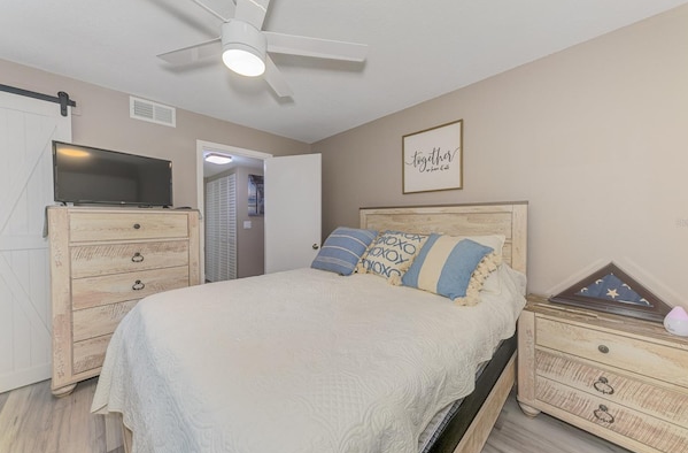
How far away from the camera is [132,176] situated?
2241 mm

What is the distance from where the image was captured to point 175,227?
7.36 ft

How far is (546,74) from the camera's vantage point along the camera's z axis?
5.88 ft

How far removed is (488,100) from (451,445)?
87.9 inches

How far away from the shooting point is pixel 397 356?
2.91 feet

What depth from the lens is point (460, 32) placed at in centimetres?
156

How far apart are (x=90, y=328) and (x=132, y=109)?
1823mm

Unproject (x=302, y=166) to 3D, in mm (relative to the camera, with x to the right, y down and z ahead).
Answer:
(-504, -748, 3285)

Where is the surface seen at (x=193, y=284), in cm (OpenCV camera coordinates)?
(-130, 50, 234)

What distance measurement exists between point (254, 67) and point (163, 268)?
1.74 meters

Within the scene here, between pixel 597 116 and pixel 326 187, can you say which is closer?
pixel 597 116

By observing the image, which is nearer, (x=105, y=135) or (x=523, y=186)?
(x=523, y=186)

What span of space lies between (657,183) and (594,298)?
2.36ft

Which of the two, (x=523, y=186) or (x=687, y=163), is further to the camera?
(x=523, y=186)

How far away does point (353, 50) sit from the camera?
136 centimetres

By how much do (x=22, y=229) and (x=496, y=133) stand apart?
3638 mm

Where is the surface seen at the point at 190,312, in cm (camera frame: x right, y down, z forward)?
(-73, 41, 129)

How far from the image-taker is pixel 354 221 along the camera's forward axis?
3.23 meters

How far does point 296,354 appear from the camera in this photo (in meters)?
0.90

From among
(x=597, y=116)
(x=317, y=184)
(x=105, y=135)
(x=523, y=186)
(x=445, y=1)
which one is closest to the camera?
(x=445, y=1)

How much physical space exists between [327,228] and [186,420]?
9.71ft

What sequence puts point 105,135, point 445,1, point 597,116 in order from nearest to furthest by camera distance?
point 445,1
point 597,116
point 105,135

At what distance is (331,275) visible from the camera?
2085mm
